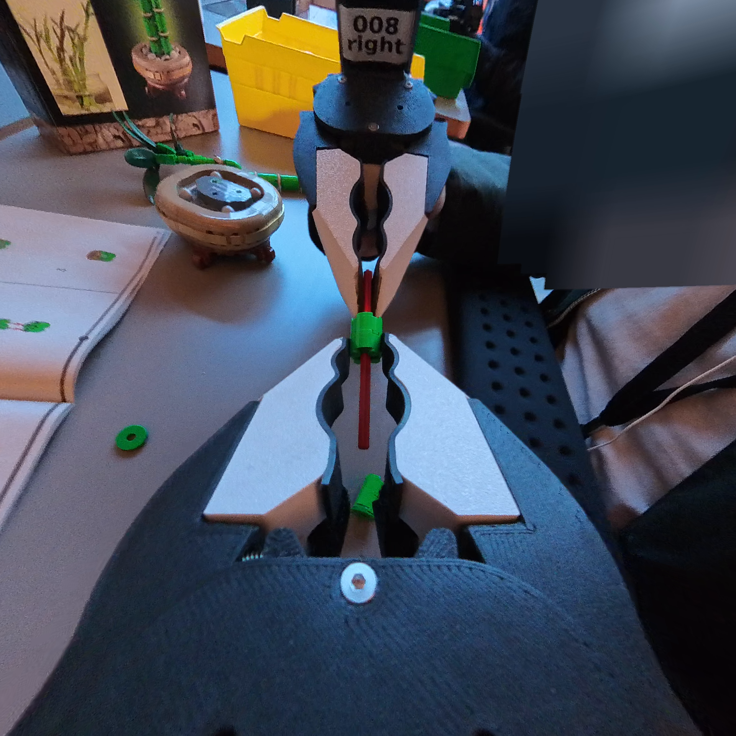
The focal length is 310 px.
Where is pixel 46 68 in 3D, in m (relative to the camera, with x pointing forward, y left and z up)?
(0.292, 0.304, 0.284)

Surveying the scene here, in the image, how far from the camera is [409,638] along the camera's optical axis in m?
0.044

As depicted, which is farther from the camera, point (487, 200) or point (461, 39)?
point (461, 39)

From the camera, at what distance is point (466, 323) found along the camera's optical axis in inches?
11.07

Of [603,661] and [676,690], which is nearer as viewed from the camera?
[603,661]

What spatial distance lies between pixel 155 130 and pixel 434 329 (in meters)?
0.424

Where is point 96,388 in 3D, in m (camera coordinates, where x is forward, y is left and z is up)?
(0.201, 0.177, -0.014)

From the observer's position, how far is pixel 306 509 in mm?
69

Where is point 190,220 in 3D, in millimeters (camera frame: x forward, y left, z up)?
(242, 139, 115)

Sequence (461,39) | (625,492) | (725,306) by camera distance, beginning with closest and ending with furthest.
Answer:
(725,306) < (625,492) < (461,39)

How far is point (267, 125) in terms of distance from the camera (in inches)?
18.36

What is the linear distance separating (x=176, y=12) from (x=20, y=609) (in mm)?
540

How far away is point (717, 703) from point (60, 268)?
50.8 centimetres

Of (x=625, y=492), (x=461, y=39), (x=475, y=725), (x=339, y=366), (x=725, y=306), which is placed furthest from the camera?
(x=461, y=39)

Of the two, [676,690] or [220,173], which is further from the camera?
[220,173]

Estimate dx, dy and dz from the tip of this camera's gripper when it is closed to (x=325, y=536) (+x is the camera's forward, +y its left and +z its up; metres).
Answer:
(0.025, 0.024, -0.112)

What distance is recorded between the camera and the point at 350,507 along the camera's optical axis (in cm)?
19.0

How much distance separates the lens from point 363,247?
0.236 meters

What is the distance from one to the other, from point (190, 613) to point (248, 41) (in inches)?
22.67

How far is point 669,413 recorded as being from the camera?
0.652 feet

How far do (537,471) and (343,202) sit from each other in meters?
0.157

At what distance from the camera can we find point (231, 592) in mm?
49

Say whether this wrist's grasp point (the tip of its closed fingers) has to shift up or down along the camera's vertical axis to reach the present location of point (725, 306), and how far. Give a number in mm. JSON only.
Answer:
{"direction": "up", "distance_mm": 22}

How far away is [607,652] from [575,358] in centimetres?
29.0

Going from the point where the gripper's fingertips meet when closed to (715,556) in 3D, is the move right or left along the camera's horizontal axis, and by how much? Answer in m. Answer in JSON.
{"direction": "right", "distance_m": 0.177}

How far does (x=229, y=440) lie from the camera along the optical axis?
0.268 feet

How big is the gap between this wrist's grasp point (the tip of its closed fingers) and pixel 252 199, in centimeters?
20.8
